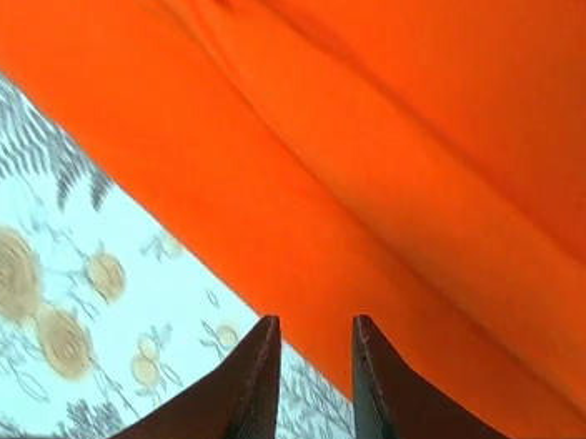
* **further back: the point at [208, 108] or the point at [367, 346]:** The point at [208, 108]
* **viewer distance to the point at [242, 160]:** 20.5 cm
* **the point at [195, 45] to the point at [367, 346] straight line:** 12.6 cm
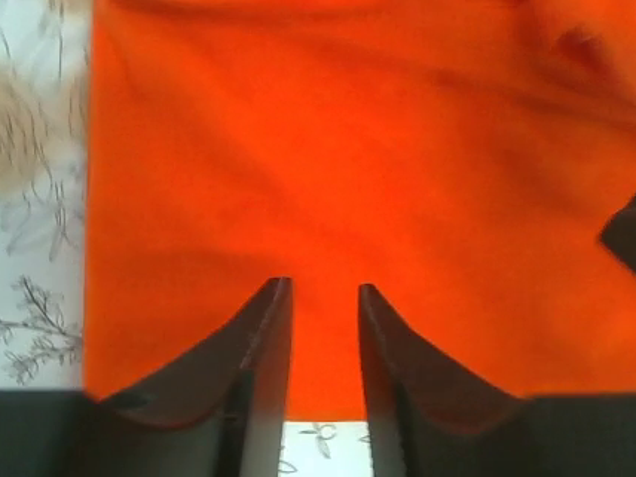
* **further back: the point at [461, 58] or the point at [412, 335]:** The point at [461, 58]
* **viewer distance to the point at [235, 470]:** 5.8 cm
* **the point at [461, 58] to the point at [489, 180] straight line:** 4.7 cm
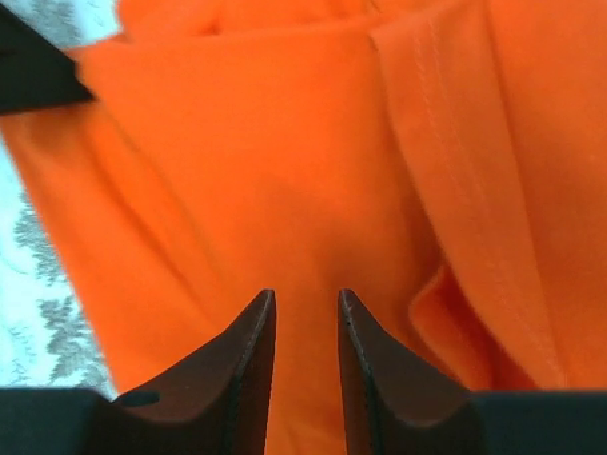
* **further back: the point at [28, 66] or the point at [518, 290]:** The point at [28, 66]
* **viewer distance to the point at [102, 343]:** 21.1 cm
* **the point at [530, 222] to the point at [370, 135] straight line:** 5.7 cm
